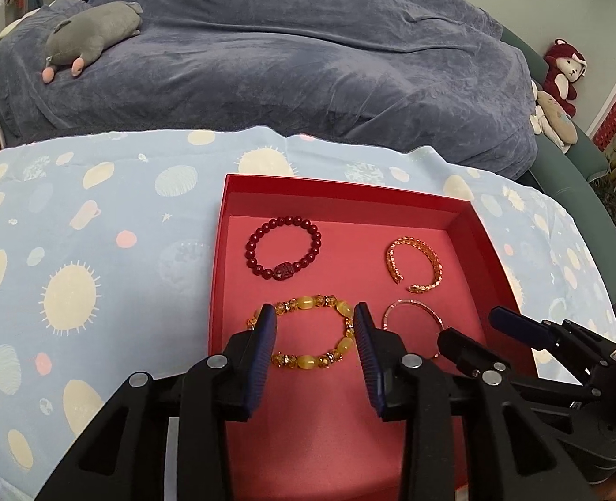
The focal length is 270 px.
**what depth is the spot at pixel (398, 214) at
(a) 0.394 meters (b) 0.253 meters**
(b)

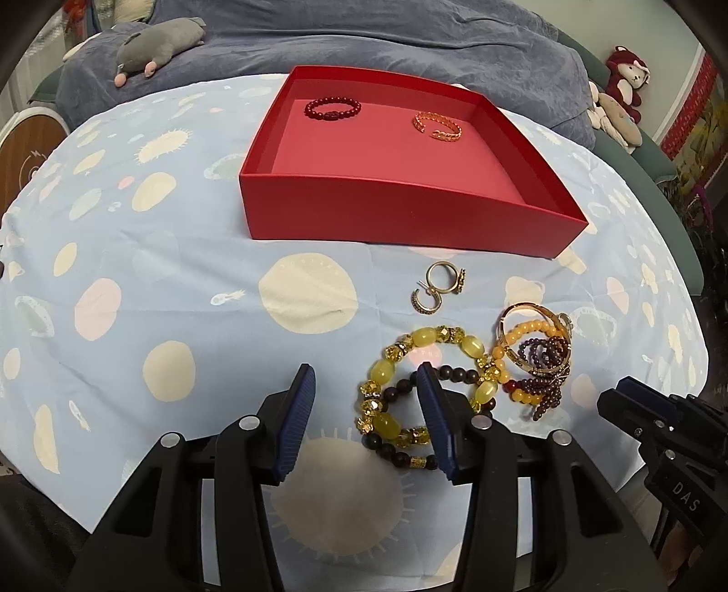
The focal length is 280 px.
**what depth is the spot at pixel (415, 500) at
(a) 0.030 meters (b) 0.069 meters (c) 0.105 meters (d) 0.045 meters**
(c)

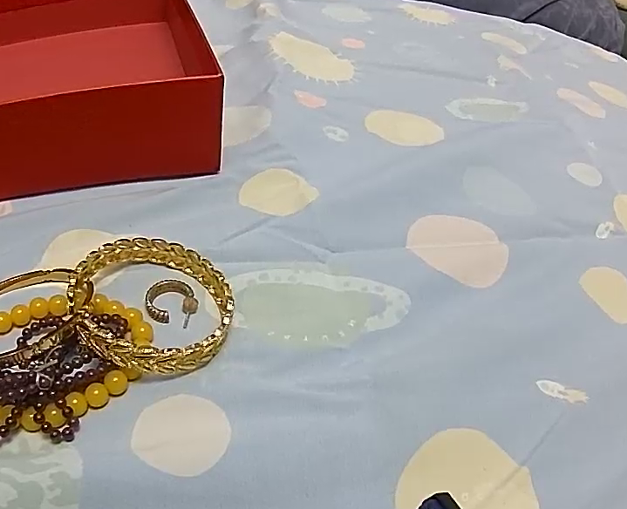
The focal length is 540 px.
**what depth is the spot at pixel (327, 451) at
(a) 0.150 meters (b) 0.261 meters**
(a)

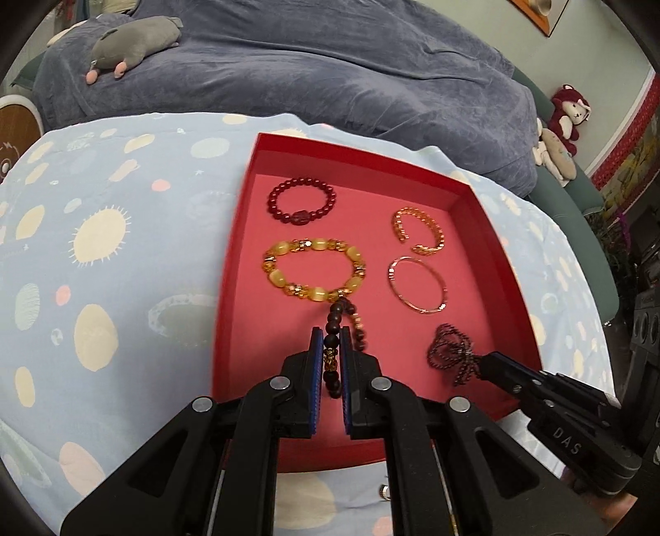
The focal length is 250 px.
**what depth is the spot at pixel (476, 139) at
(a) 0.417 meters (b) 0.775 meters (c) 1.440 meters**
(b)

